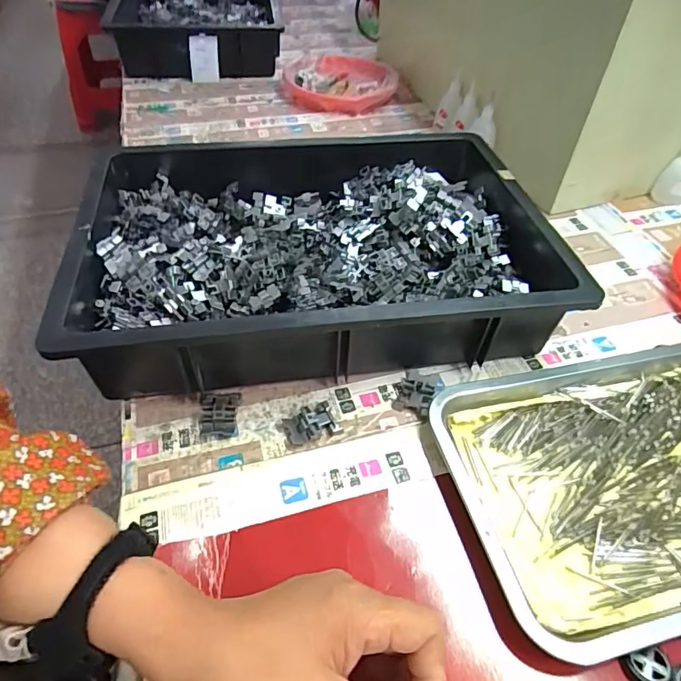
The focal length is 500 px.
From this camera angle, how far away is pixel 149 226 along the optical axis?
0.546m

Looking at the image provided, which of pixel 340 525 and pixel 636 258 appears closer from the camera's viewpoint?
pixel 340 525

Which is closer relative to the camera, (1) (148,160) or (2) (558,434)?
(2) (558,434)

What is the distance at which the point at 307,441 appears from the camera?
413 millimetres

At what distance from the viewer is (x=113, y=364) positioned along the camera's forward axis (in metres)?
0.382

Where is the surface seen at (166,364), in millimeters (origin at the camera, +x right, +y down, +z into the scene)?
(-136, 19, 389)

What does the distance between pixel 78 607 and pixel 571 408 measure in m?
0.391

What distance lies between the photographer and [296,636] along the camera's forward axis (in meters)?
0.232

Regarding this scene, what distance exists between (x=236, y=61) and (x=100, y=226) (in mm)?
664

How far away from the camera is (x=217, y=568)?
34.0 centimetres

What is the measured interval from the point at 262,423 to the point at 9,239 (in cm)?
181.2

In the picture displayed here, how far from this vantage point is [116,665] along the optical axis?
302 millimetres

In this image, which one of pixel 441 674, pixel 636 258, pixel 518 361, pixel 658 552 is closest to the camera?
pixel 441 674

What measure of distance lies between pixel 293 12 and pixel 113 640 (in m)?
1.544

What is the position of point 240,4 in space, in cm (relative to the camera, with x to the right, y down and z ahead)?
(-24.6, -82.4, 122.4)

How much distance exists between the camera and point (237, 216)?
595 mm

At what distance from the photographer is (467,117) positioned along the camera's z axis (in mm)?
768

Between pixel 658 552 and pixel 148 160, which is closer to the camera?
pixel 658 552

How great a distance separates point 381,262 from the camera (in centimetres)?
52.0

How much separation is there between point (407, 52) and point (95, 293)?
0.993 meters

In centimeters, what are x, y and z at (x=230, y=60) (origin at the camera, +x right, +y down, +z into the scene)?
(-22.2, -56.5, 100.7)

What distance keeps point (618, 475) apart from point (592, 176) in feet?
1.406

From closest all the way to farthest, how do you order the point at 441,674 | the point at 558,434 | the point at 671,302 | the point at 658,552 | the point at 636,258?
1. the point at 441,674
2. the point at 658,552
3. the point at 558,434
4. the point at 671,302
5. the point at 636,258
